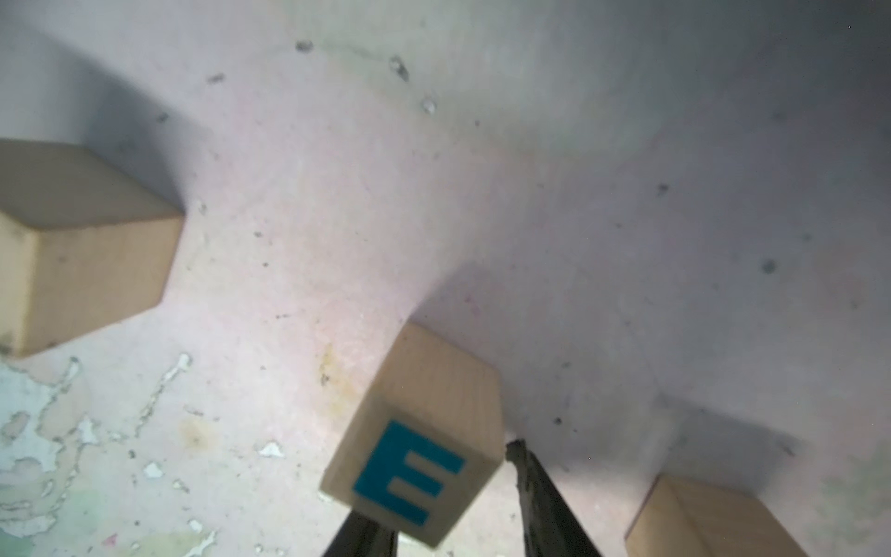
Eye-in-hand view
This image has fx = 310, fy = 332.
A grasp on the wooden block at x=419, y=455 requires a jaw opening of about 28 mm.
